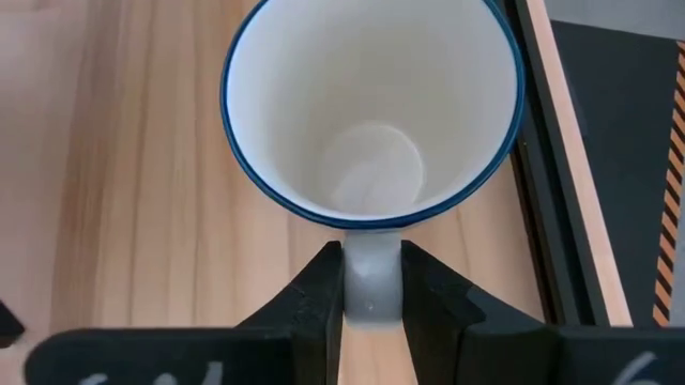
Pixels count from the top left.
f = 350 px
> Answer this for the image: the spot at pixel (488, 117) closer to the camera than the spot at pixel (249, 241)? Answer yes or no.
yes
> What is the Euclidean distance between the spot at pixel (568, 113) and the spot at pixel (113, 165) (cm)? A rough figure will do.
28 cm
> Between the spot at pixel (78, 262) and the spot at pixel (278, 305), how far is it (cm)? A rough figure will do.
21 cm
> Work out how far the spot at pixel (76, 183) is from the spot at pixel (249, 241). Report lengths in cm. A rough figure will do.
12 cm
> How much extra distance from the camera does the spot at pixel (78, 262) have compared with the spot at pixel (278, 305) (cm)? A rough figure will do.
14 cm
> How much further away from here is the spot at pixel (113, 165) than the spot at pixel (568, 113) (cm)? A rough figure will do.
3 cm
